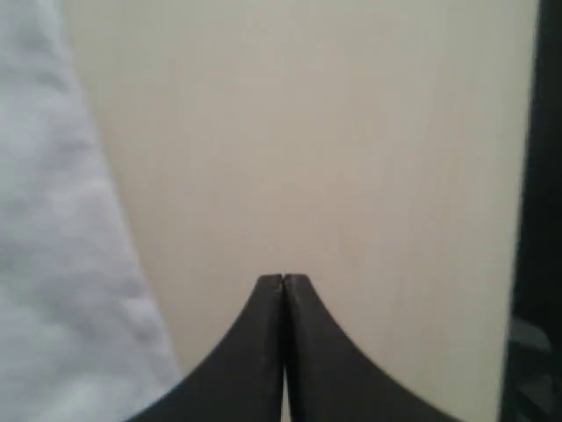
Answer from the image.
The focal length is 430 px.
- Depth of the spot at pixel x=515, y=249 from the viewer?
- Estimated at 0.186 m.
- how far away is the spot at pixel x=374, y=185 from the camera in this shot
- It's about 0.170 m away.
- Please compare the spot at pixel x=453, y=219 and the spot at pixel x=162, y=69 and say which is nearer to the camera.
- Going with the spot at pixel x=162, y=69.
